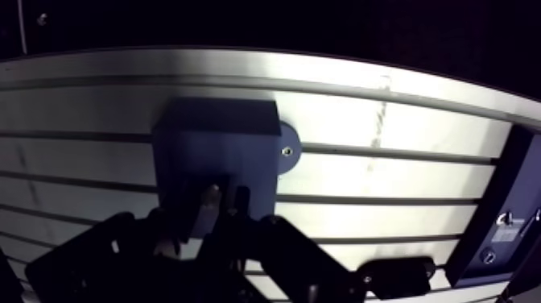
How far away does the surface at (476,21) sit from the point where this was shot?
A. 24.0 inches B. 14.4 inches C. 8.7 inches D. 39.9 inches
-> D.
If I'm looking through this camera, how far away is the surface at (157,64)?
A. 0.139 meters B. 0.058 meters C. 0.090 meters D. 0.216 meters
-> D.
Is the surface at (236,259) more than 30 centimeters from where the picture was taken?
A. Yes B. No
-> B.
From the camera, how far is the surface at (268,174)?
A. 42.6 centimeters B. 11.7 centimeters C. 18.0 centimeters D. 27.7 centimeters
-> C.
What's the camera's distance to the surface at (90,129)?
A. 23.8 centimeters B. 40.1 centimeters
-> A.
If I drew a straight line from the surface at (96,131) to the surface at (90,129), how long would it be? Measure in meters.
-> 0.006 meters
